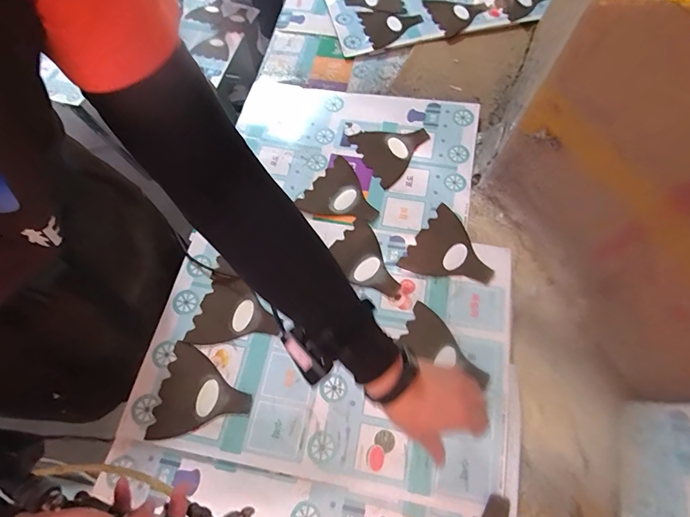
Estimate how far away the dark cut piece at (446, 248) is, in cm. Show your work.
Opposite edges: (418, 232), (488, 283)
Physical size ~ 13.9 cm
Apparent size = sqrt((488 - 418)**2 + (283 - 232)**2) = 87 px
Focal length ~ 390 px
Distance from the camera = focal length * physical size / apparent size = 390 * 13.9 / 87 = 62.3 cm
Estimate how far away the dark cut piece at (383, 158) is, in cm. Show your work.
Opposite edges: (347, 138), (429, 138)
Physical size ~ 15.5 cm
Apparent size = 429 - 347 = 82 px
Distance from the camera = focal length * physical size / apparent size = 390 * 15.5 / 82 = 73.7 cm
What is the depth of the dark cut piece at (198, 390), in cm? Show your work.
Opposite edges: (153, 409), (251, 408)
Physical size ~ 14.0 cm
Apparent size = sqrt((251 - 153)**2 + (409 - 408)**2) = 98 px
Distance from the camera = focal length * physical size / apparent size = 390 * 14.0 / 98 = 55.7 cm
